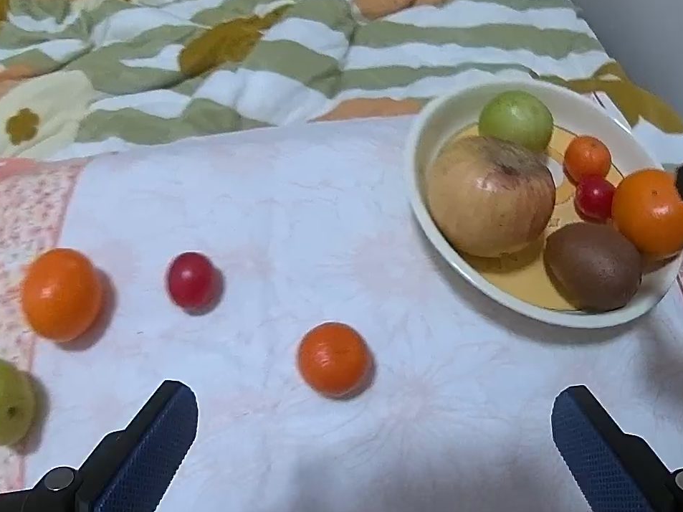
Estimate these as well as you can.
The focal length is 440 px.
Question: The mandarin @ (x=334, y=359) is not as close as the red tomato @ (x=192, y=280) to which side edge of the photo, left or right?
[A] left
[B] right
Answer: A

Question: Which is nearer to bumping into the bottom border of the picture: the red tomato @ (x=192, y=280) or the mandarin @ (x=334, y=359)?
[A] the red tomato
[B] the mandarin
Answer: B

